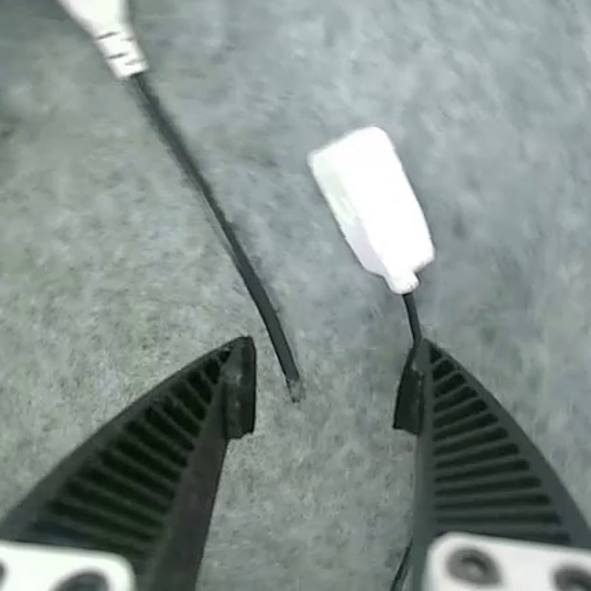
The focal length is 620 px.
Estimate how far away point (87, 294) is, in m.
0.21
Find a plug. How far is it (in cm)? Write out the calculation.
Position in the image: (363, 182)
Endpoints: (342, 139), (416, 286)
Size in pixels = sqrt((416 - 342)^2 + (286 - 139)^2) = 165 px
Real size: about 5.6 cm
Depth = focal length * real size / size in pixels = 620 * 5.6 / 165 = 21.0 cm
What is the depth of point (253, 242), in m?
0.22
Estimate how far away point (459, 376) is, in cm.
11.6
